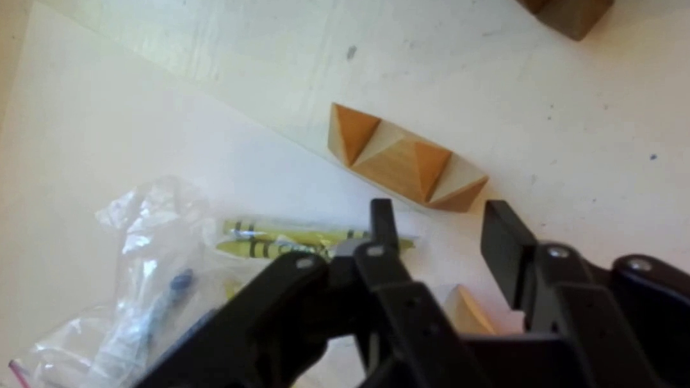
Q: Work out how long the faceted wooden block at (408, 162) is. Answer in inches.
A: 2.4 inches
Q: How far should the jaws open to grab the faceted wooden block at (408, 162)? Answer in inches.
A: 0.9 inches
Q: What's the depth to the faceted wooden block at (408, 162)? Answer in inches.
A: 6.8 inches
Q: I'd like the distance from the camera to the white countertop at (578, 152). Answer in inches.
A: 7.0 inches
